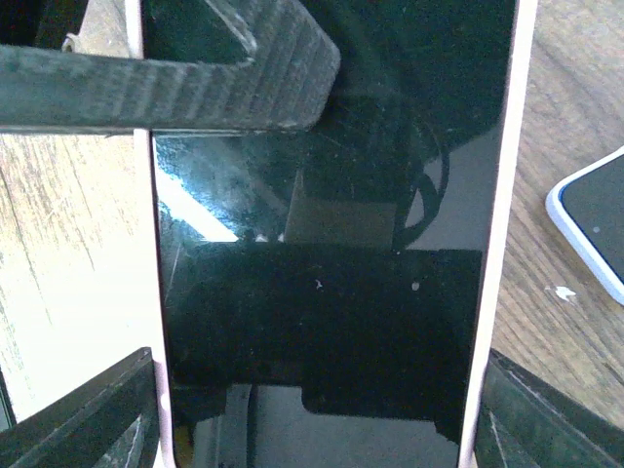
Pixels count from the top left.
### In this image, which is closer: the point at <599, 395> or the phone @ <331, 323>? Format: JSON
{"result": "phone @ <331, 323>"}

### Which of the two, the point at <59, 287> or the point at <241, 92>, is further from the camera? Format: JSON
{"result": "point at <59, 287>"}

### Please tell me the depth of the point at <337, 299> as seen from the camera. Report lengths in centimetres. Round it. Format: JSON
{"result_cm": 8}

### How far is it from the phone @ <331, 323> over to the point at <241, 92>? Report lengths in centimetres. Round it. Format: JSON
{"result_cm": 5}

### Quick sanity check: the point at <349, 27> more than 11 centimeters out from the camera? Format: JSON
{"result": false}

